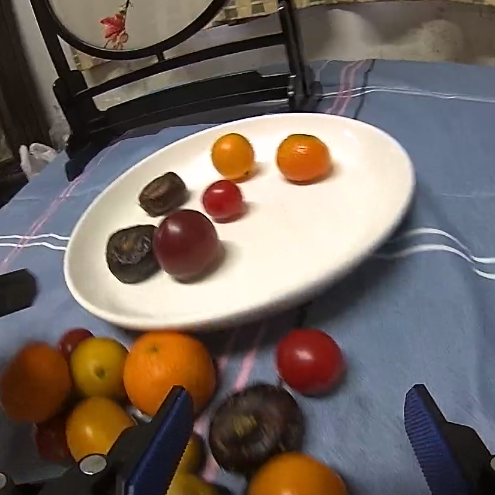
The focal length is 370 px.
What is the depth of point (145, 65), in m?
0.384
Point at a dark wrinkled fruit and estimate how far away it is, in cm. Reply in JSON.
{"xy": [260, 422], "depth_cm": 14.4}
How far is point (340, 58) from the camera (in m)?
0.925
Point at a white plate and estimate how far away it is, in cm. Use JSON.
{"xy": [299, 237], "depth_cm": 23.9}
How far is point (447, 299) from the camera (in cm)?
18.4
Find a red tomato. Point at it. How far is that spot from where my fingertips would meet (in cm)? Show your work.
Where the fingertips would meet: pixel (303, 397), depth ≈ 12.9 cm
Red tomato: pixel (309, 359), depth ≈ 15.6 cm
Forward = object depth − fingertip depth = 15.6 − 12.9 = 2.7 cm
Right of the fingertips ≈ 0.3 cm
Down from the fingertips ≈ -0.9 cm
Distance = √(forward² + right² + down²) = √(2.7² + 0.3² + (-0.9)²) = 2.9 cm
